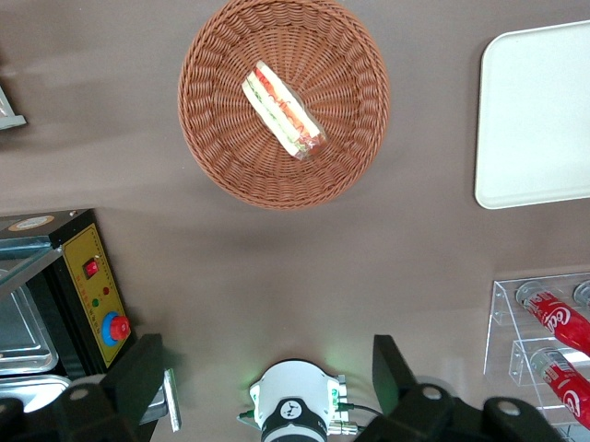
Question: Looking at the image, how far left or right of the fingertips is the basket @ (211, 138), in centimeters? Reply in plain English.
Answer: About 11.5 centimeters left, I think.

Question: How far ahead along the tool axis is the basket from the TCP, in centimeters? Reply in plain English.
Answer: 40.1 centimeters in the pointing direction.

